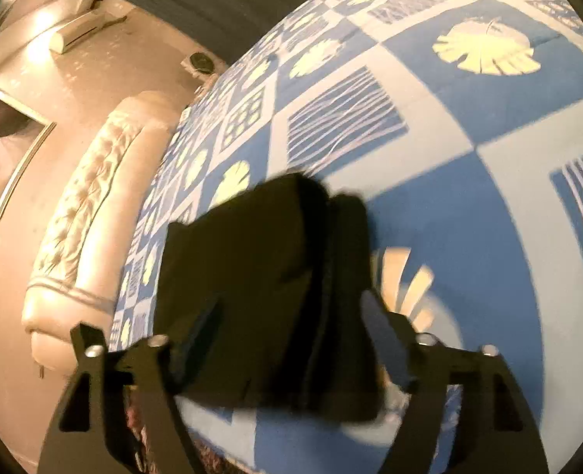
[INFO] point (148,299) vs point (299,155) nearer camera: point (299,155)
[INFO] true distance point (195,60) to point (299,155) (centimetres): 277.7
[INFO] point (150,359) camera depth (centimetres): 6.2
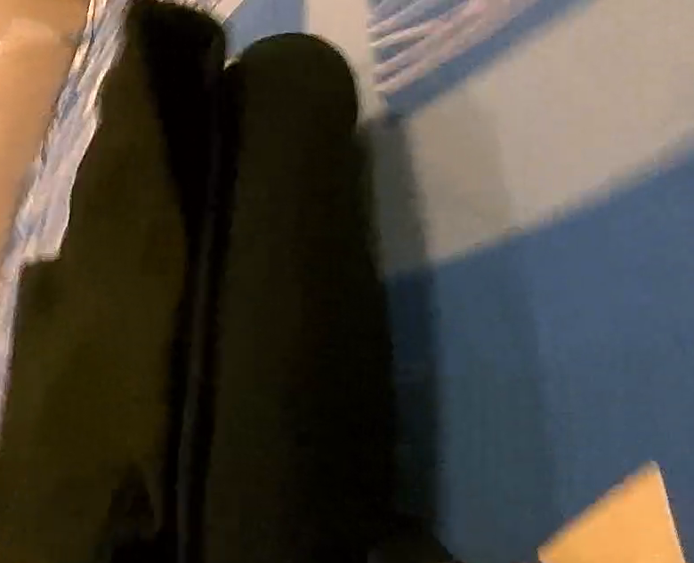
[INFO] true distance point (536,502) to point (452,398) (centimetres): 2.9
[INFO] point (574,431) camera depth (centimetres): 8.4
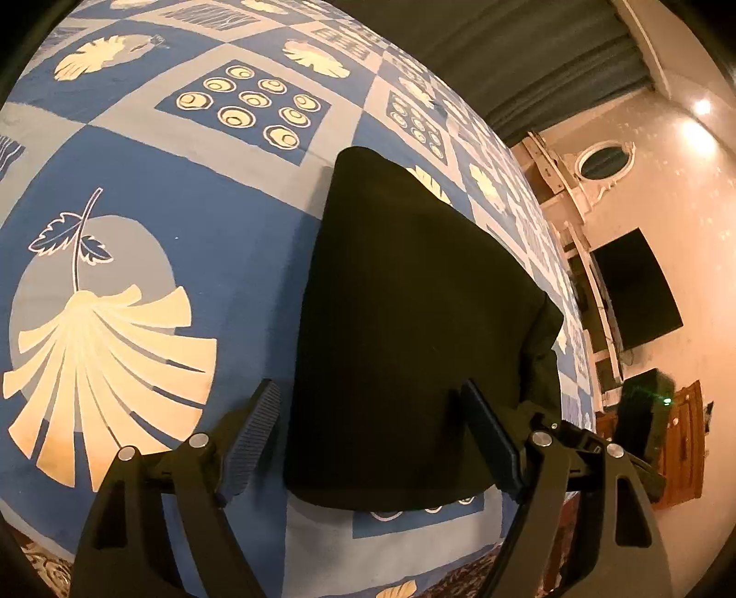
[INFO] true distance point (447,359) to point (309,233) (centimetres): 12.1
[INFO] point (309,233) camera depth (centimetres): 18.5
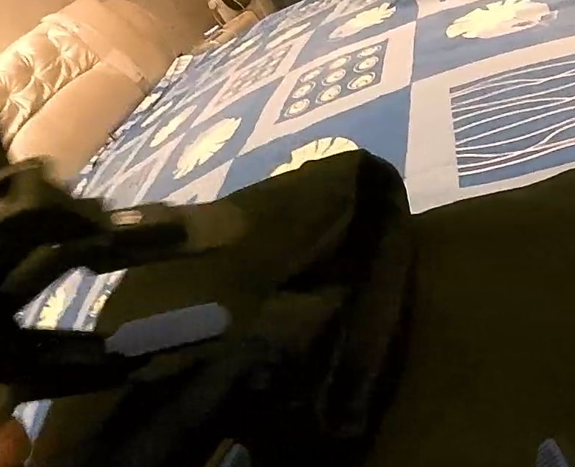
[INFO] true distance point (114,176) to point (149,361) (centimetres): 88.9
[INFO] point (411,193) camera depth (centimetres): 29.6
